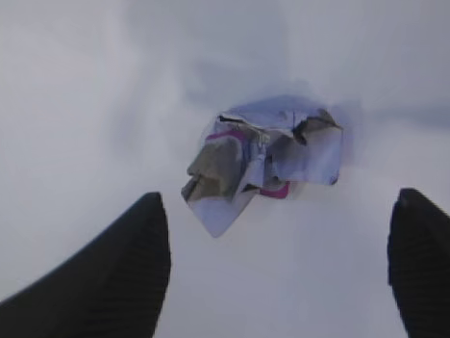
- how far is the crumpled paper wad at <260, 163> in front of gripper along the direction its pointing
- The crumpled paper wad at <260, 163> is 3.4 cm ahead.
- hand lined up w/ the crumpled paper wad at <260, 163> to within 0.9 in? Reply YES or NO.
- YES
